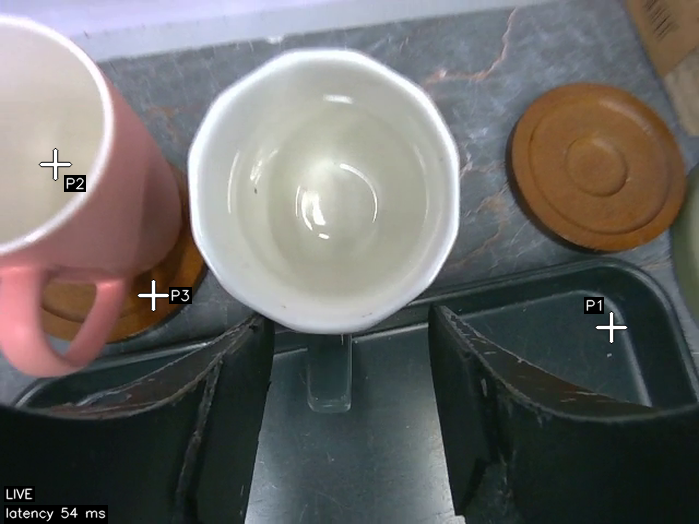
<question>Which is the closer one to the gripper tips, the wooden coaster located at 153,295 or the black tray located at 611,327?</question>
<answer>The wooden coaster is the nearer one.</answer>
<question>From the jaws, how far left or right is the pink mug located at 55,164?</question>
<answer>I'd say 0.144 meters left.</answer>
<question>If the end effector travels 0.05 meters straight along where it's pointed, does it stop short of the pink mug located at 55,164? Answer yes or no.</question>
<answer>Yes.</answer>
